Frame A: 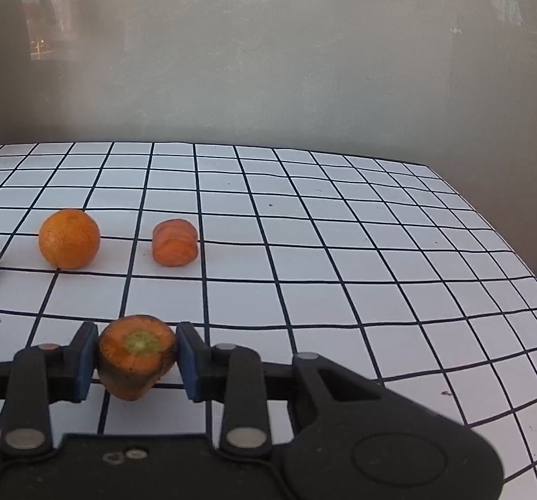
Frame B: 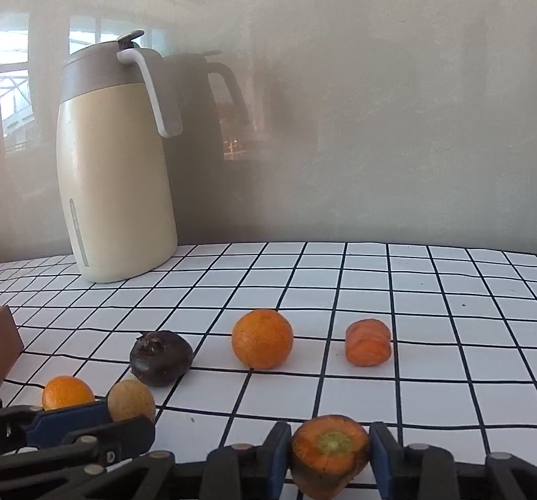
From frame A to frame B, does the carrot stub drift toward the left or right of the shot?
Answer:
right
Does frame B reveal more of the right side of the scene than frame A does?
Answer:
no
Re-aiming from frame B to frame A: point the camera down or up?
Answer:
down
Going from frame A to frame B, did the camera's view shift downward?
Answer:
no
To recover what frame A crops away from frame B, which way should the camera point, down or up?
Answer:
up
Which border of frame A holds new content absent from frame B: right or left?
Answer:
right
